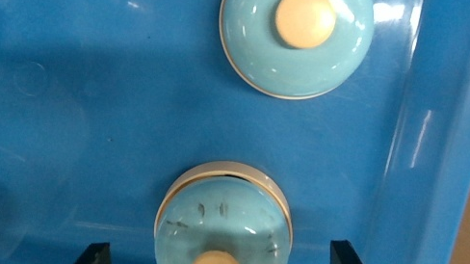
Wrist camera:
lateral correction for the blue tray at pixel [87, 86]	Left 6 centimeters.
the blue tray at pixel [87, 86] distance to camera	17 centimeters.
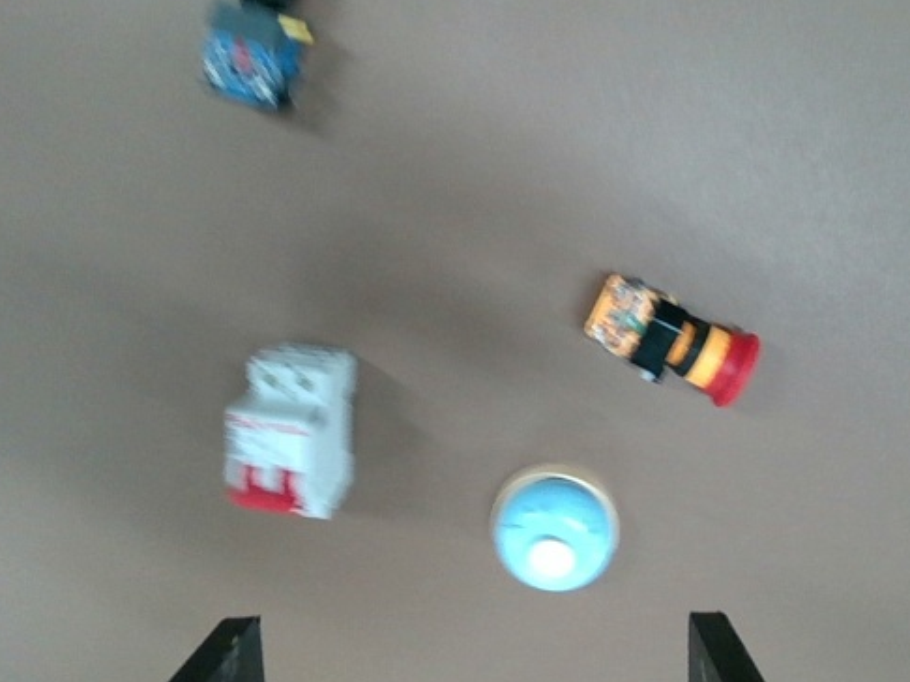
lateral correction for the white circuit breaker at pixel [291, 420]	Left 9 centimeters.
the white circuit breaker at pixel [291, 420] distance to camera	33 centimeters.
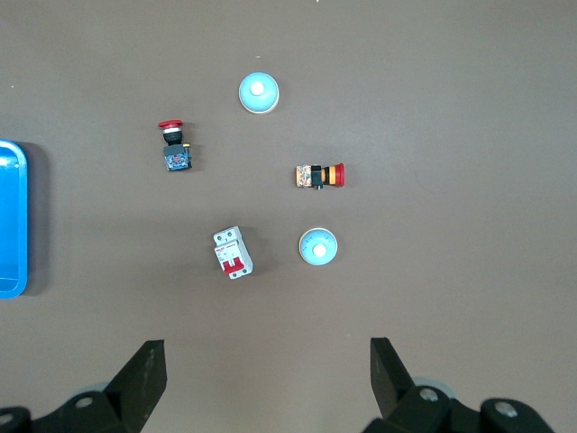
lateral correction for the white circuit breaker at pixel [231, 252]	Left 8 centimeters.
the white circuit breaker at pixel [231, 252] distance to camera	53 centimeters.
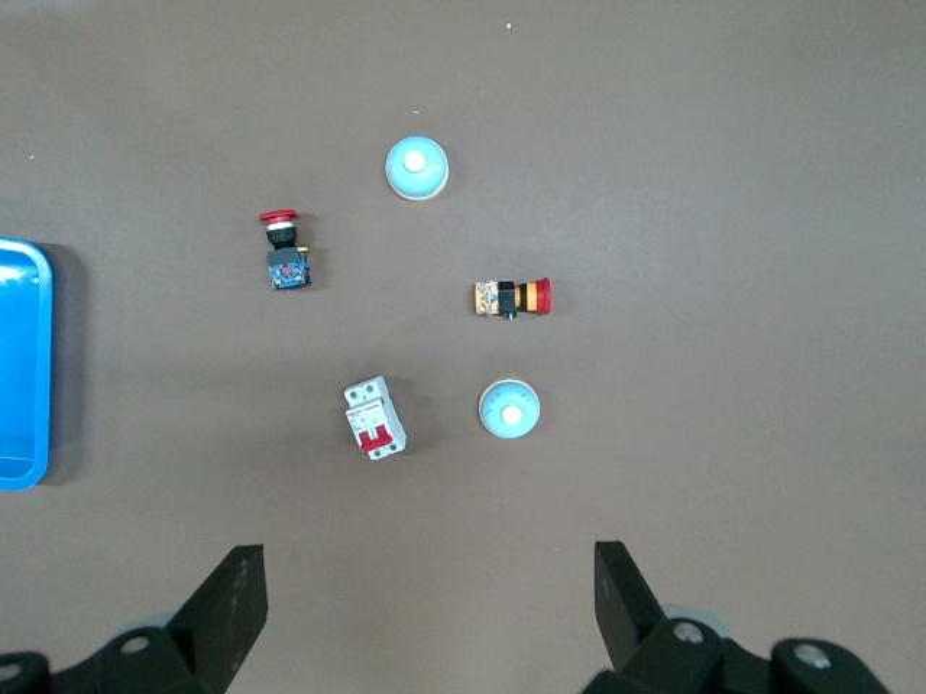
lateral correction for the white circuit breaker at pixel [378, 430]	Left 7 centimeters.
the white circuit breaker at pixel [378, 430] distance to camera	54 centimeters.
